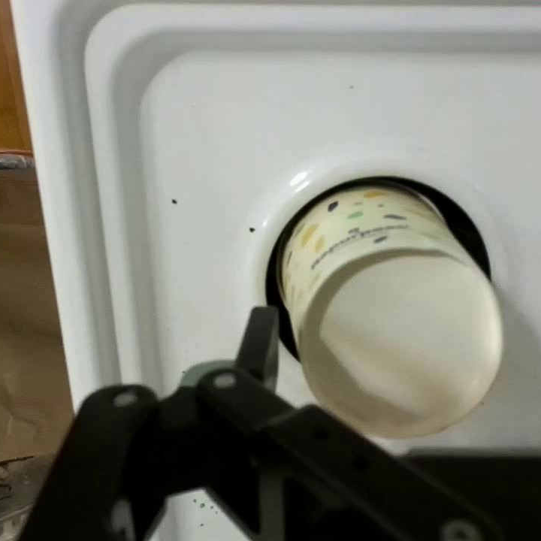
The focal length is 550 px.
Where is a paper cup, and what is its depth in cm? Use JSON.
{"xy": [395, 315], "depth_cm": 16.0}
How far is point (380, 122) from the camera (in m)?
0.226
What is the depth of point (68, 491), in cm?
8.5
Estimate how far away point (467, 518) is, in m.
0.071
